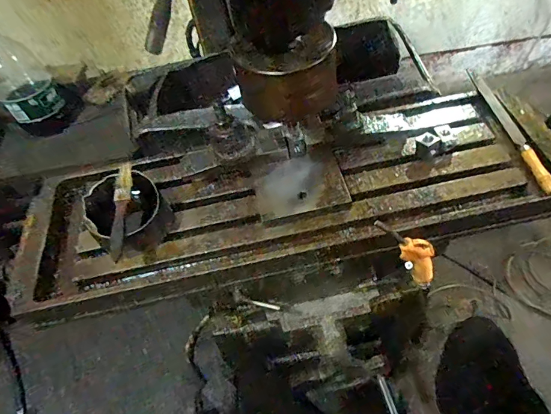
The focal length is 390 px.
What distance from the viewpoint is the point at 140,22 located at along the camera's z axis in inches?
61.85

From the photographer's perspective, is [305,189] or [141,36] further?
[141,36]

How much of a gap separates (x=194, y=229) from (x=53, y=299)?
208 millimetres

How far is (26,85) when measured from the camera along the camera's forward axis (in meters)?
1.33

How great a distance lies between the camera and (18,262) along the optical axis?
1.876ft

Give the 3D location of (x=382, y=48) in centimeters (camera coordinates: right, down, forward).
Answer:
(21.5, -31.7, 76.7)

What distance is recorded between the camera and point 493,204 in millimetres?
528

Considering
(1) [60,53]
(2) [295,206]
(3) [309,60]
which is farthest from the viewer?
(1) [60,53]

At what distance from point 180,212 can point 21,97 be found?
106.6 centimetres

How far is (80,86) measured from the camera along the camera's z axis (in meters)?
1.45

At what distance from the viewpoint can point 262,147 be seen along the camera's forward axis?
0.58 meters

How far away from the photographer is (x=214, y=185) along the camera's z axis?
23.71 inches

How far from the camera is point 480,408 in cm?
60.7

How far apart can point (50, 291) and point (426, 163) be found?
57.3 cm

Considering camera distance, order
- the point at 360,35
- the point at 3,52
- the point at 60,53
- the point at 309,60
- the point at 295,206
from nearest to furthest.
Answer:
the point at 309,60, the point at 295,206, the point at 360,35, the point at 3,52, the point at 60,53

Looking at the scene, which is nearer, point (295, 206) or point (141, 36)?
point (295, 206)

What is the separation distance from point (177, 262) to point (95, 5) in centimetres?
141.1

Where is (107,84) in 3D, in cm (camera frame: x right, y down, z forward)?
(-64.2, -46.8, 151.4)

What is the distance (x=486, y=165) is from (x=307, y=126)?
274mm

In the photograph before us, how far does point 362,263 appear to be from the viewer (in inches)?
25.35

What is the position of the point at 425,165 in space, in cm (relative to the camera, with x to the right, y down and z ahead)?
(23.0, -6.3, 58.0)

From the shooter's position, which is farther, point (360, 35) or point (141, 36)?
point (141, 36)

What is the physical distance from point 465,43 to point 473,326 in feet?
5.40
